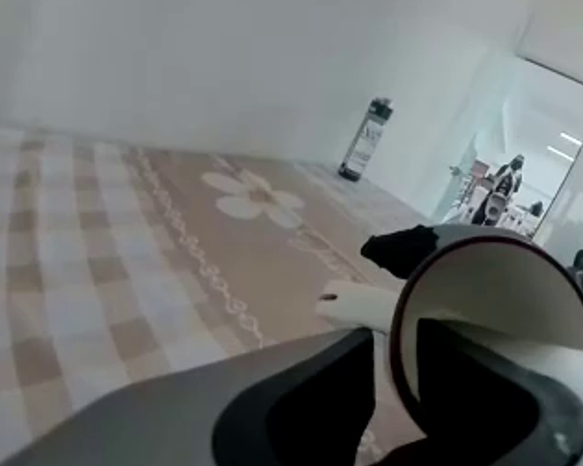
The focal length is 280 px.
Please tell me the depth of the spot at (243,117) as seen from the camera. Answer in centimeters. Leave out the unit. 57.4
Is the spot at (224,217) nearer to the camera than the spot at (174,117), or the other way round? spot at (224,217)
What's the distance from my viewpoint to the spot at (317,182)? Answer in centimeters. Leave out the unit. 67.4
Measure the straight-line distance from the spot at (317,182) to the spot at (539,95). Answer in centimeters. Leave out the unit. 283.7
The spot at (141,113) and the spot at (545,95): which is further from the camera? spot at (545,95)
Looking at this photo, what's the depth of the spot at (539,95)? Answer in centimeters. Leave out the unit. 176.8
